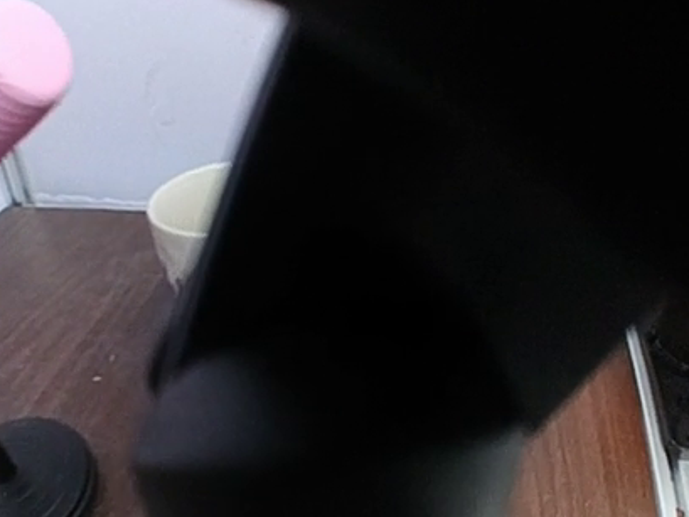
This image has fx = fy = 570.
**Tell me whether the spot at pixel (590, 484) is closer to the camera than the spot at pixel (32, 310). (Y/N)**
Y.

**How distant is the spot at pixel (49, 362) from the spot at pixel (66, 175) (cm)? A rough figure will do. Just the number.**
38

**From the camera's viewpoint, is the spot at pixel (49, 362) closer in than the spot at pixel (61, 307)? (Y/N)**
Y.

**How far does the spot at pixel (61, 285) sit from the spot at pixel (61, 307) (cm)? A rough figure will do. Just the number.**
4

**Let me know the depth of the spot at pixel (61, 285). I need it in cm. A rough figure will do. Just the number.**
49

